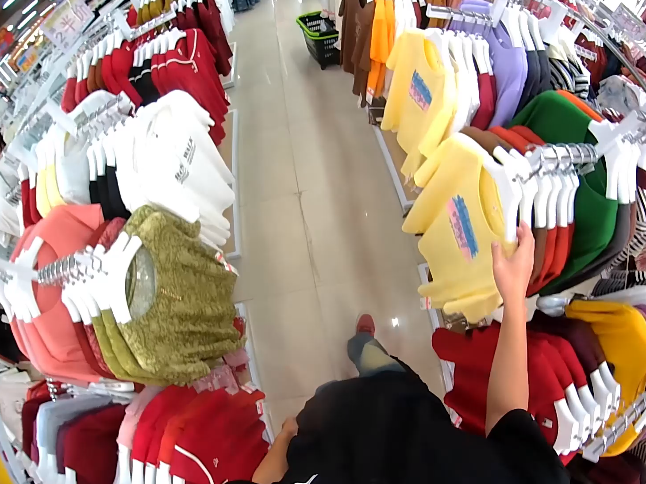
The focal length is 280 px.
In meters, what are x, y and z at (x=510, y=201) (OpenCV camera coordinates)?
(0.350, -0.079, 0.423)

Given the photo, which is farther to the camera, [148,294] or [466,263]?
[466,263]

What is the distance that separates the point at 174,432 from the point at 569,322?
971mm

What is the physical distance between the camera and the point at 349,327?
1451mm

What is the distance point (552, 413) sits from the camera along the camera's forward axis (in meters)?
0.339

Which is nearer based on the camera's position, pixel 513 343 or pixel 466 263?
pixel 513 343

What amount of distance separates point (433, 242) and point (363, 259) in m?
0.698

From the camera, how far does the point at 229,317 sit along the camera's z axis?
989 mm

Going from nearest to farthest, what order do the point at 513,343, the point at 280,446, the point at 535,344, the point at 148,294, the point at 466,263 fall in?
the point at 513,343 → the point at 535,344 → the point at 280,446 → the point at 148,294 → the point at 466,263

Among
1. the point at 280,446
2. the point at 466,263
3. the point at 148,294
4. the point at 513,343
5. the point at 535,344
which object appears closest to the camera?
the point at 513,343

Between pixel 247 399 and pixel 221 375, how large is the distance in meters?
0.547

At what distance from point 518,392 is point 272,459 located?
497 millimetres

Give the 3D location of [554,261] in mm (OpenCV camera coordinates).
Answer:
(531, 40, 464)

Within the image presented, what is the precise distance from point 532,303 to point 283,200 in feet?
4.915

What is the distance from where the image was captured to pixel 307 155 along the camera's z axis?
6.064 ft

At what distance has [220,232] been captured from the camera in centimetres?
105.7

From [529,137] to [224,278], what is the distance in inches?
43.88

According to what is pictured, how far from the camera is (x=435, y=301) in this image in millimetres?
901

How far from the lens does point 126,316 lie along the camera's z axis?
46.2 cm

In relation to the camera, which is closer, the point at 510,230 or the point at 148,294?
the point at 510,230

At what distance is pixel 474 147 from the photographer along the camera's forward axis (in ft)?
1.708

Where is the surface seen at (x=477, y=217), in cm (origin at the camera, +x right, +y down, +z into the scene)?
(35.7, -6.0, 56.5)

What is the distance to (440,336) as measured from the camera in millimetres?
900
